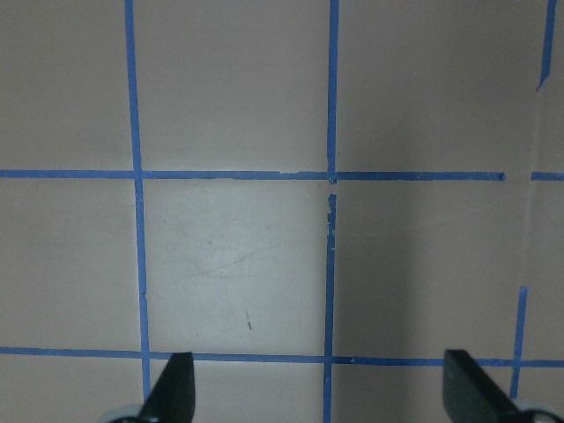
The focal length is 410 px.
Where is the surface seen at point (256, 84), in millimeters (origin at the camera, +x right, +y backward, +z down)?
(-33, -486, -153)

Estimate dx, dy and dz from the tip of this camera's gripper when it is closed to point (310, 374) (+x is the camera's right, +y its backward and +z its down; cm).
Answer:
(2.2, -37.7, 15.5)

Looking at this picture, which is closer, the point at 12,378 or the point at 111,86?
the point at 111,86

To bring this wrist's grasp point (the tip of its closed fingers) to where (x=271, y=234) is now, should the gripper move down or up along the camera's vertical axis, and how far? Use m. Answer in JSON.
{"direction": "up", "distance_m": 0.030}

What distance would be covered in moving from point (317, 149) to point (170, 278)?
249 millimetres

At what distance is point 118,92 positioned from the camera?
494mm

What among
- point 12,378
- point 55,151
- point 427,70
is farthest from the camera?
point 12,378

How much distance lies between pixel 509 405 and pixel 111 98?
0.509 m

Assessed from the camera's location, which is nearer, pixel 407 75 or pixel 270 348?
pixel 407 75

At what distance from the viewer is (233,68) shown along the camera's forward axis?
0.484 meters

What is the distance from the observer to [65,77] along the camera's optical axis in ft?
1.622

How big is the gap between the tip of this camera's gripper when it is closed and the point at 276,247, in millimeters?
355

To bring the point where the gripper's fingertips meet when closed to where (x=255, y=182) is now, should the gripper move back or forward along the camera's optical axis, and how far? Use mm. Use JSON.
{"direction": "forward", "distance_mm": 343}

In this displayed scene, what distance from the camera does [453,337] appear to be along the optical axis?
0.521m

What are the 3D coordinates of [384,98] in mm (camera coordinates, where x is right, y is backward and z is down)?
(118, -482, -136)

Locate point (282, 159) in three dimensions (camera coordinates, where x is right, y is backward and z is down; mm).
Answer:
(-2, -498, -65)

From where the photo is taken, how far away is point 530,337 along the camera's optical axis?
1.696ft

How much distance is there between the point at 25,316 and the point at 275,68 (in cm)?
45.9

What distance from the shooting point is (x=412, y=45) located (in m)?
0.472

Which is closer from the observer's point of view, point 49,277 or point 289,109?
point 289,109

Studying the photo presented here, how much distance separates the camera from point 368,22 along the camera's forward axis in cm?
47.0

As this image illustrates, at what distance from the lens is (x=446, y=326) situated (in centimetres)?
52.0

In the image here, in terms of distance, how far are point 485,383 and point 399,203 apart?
1.294ft

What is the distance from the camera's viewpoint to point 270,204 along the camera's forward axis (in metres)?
0.506

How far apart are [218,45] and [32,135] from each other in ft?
0.845

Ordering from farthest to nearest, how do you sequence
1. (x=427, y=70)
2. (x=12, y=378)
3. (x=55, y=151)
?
(x=12, y=378) → (x=55, y=151) → (x=427, y=70)
